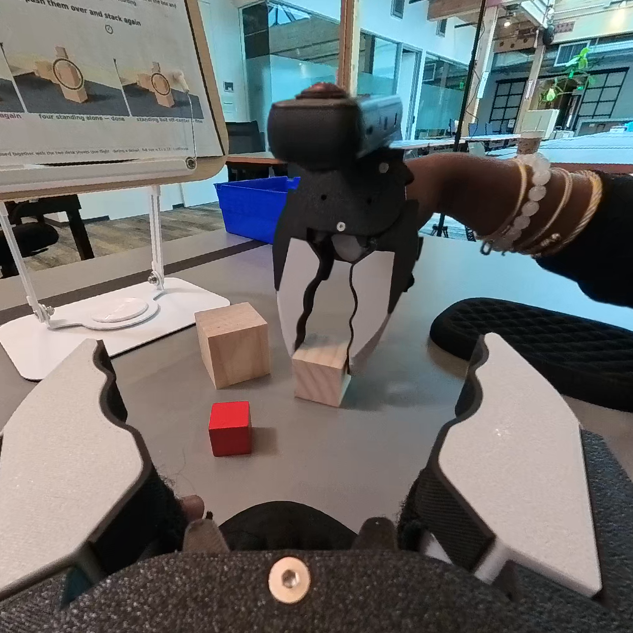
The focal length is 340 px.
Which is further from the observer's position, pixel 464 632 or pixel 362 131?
pixel 362 131

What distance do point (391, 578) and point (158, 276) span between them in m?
0.462

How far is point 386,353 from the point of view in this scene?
1.099 ft

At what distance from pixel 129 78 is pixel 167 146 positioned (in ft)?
0.202

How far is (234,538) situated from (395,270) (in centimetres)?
17.9

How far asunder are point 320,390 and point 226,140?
32.8 cm

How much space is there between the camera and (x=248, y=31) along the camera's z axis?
16.976ft

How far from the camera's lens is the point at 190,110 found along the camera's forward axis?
38.0cm

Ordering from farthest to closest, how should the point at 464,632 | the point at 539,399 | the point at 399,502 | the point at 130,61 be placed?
the point at 130,61, the point at 399,502, the point at 539,399, the point at 464,632

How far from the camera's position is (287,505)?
0.169 m

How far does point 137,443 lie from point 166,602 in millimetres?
36

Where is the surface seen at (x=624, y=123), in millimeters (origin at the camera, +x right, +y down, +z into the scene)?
(4281, -2656, 5409)

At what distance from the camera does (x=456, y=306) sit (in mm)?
387

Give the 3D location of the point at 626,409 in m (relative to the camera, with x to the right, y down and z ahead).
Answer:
(0.227, 0.071, 0.267)

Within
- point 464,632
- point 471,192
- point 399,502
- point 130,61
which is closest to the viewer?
point 464,632

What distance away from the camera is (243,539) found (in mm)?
150

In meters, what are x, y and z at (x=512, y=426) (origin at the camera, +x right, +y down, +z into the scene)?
(0.045, 0.026, 0.081)

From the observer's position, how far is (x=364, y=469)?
21.1cm

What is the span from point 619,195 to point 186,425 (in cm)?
33.7

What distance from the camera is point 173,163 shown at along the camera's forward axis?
349mm

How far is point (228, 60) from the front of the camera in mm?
5140

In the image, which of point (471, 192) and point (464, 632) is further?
point (471, 192)
